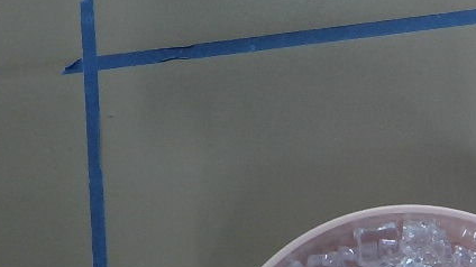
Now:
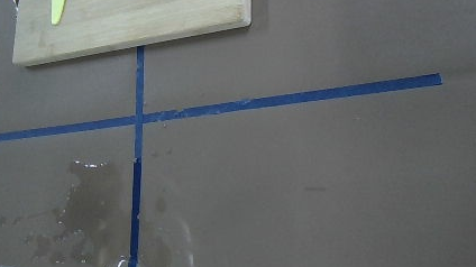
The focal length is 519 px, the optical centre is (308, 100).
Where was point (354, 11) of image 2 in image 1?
out of view
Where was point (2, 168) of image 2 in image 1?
out of view
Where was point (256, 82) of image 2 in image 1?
out of view
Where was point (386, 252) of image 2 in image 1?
out of view
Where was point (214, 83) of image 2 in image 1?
out of view
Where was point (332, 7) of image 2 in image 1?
out of view
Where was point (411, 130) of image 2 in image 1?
out of view
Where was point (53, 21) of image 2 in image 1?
out of view
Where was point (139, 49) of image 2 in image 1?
out of view
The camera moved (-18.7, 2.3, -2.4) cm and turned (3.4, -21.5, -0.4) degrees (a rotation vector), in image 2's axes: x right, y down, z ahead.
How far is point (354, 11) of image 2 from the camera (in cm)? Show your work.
Match in image 1: out of view, so can't triangulate
Estimated depth ≈ 48.3 cm
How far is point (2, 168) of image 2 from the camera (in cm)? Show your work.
Match in image 1: out of view, so can't triangulate
Estimated depth ≈ 63.5 cm
